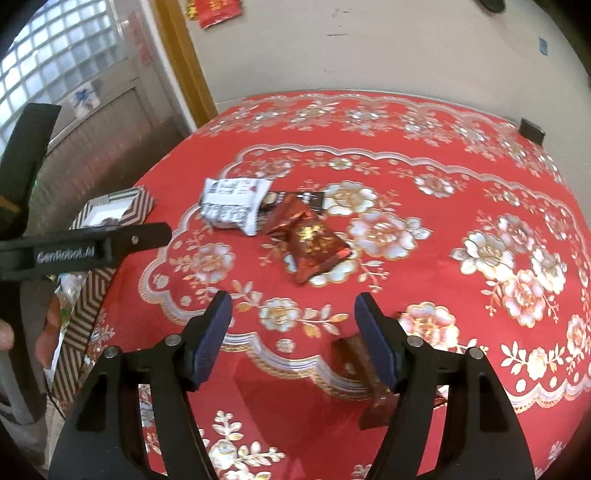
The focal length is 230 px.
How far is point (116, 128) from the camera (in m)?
0.43
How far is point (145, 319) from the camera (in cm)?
18.3
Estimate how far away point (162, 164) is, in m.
0.40
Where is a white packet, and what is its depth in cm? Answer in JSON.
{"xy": [231, 202], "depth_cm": 22.1}
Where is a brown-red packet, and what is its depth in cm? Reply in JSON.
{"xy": [314, 247], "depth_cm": 17.3}
